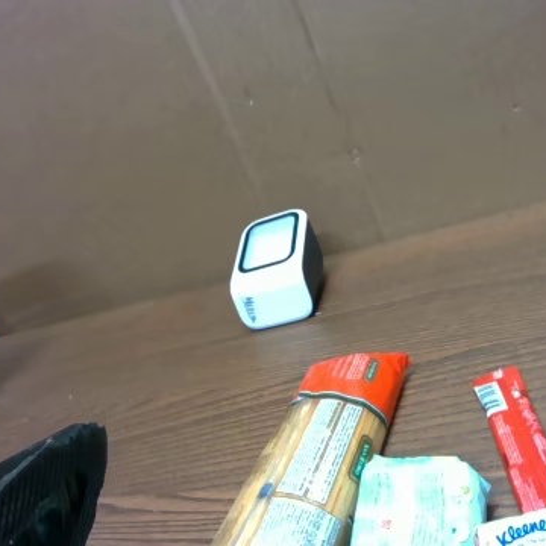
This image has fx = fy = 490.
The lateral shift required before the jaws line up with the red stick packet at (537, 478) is 105 mm right.
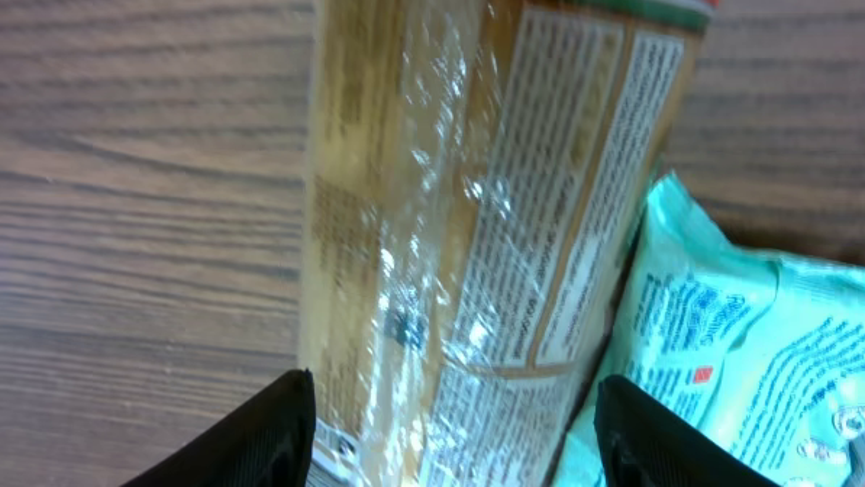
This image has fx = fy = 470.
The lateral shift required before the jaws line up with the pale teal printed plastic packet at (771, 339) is 75 mm right.
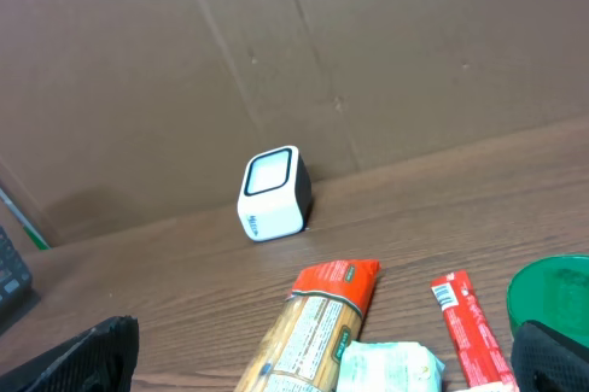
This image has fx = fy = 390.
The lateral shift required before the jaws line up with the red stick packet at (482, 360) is 105 mm right.
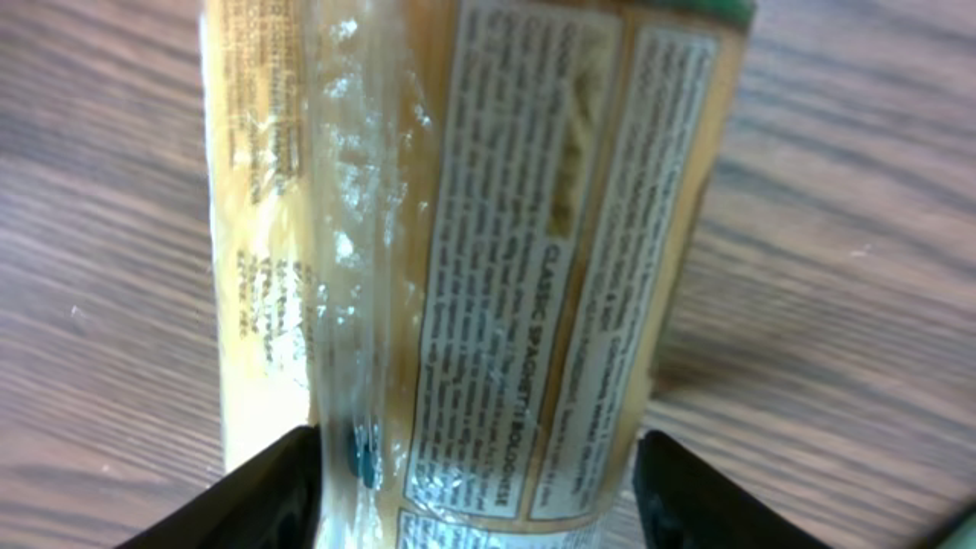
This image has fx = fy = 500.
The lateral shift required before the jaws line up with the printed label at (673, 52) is 26 mm right.
